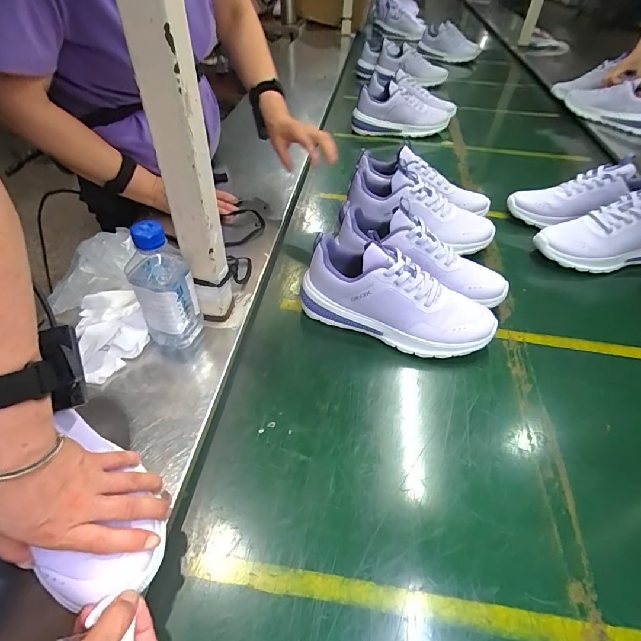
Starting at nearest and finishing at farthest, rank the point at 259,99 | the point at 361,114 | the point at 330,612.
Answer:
the point at 330,612
the point at 259,99
the point at 361,114

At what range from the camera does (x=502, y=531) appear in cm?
38.6

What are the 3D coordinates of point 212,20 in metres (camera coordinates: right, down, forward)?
(-0.186, -0.517, 0.671)

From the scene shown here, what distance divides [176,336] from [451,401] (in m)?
0.352

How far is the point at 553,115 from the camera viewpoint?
120.3cm

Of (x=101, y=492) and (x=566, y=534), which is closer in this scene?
(x=101, y=492)

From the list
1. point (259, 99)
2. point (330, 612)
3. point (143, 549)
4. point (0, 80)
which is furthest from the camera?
point (259, 99)

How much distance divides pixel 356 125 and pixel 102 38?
65.8cm

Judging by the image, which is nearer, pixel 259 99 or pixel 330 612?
pixel 330 612

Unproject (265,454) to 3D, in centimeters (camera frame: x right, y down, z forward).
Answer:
(-6.1, 14.9, 43.2)

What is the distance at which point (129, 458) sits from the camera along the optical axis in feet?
1.137

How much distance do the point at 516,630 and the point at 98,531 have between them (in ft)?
1.150

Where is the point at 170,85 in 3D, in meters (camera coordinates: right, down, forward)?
(-0.127, -0.198, 0.328)

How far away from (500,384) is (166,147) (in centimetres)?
47.5

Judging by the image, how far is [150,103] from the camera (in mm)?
340

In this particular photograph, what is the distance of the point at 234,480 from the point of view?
16.06 inches

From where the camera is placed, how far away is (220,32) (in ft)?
2.317

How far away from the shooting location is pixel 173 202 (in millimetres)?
406

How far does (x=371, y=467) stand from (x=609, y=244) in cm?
55.3

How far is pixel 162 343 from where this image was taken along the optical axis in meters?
0.493

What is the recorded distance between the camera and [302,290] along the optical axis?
0.562m

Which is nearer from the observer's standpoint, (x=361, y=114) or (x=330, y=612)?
(x=330, y=612)

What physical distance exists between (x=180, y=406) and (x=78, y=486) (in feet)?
0.499
